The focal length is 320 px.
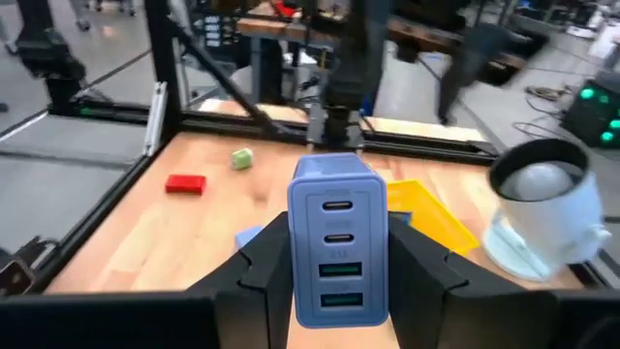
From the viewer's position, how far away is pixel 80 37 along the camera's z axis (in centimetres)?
387.2

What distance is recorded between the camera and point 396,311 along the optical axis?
85mm

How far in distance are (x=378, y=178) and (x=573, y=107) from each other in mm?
4051

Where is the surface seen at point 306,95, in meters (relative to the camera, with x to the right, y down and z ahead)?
(-0.022, -0.689, 2.790)

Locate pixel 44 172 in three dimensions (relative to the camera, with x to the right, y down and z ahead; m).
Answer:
(-1.542, -0.007, 1.813)

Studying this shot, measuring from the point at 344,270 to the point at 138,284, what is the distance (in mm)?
385

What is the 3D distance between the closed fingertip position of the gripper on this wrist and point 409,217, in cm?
41.1

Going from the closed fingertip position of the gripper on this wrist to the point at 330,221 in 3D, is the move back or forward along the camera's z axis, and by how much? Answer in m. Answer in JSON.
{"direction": "back", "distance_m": 0.023}

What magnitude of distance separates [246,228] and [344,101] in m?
0.324

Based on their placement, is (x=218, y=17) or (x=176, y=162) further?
(x=218, y=17)

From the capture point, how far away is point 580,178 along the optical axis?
1.176ft

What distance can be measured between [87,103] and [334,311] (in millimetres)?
833

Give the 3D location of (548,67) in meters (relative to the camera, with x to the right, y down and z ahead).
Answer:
(3.565, -1.573, 4.630)

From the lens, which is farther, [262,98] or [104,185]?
[262,98]

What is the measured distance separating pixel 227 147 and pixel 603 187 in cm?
290.0

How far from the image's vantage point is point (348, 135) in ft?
2.295

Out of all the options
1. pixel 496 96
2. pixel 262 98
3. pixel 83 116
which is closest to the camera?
pixel 83 116

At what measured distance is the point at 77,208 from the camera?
159.2 centimetres

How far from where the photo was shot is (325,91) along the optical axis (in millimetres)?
642

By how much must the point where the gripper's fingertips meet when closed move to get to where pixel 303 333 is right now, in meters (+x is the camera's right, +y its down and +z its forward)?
(-0.017, 0.163, 0.247)

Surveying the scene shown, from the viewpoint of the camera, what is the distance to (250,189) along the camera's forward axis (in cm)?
55.9

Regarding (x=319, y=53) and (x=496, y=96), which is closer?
(x=319, y=53)

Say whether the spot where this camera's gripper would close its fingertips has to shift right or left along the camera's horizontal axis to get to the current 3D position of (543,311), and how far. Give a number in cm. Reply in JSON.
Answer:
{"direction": "right", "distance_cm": 1.8}

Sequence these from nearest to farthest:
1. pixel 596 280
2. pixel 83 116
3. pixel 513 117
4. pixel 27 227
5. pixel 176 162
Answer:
pixel 596 280
pixel 176 162
pixel 83 116
pixel 27 227
pixel 513 117

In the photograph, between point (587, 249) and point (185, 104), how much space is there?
752mm

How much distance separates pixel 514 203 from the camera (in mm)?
390

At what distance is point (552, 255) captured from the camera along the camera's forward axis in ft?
1.409
